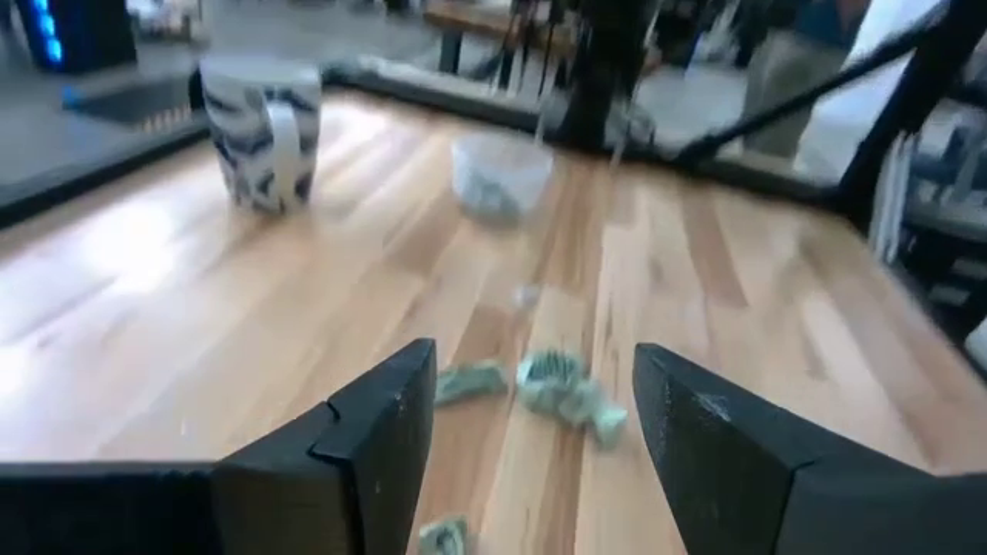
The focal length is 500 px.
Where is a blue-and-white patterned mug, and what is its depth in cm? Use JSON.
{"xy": [262, 91], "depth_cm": 34.7}
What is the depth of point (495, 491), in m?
0.243
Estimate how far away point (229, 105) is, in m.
0.351
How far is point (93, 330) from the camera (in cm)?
27.8
